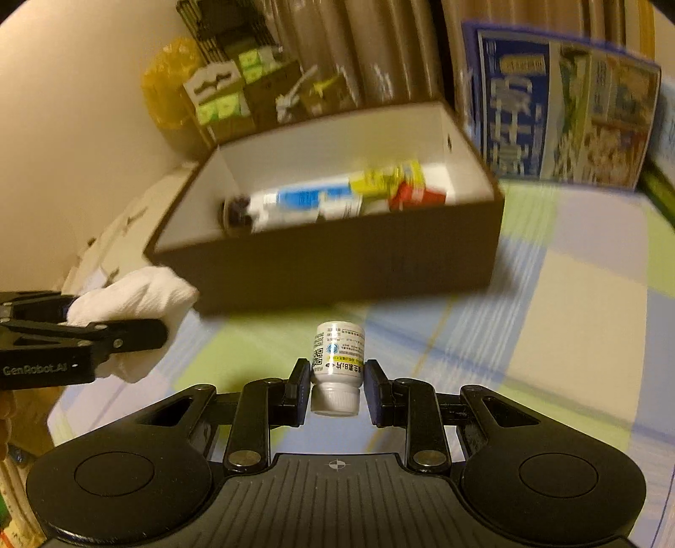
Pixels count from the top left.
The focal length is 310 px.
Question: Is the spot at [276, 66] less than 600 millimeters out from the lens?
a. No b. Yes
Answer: a.

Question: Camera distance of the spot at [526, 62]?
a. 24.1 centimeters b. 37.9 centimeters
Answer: a.

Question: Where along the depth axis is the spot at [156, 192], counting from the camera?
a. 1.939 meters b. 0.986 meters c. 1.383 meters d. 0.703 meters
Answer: c.

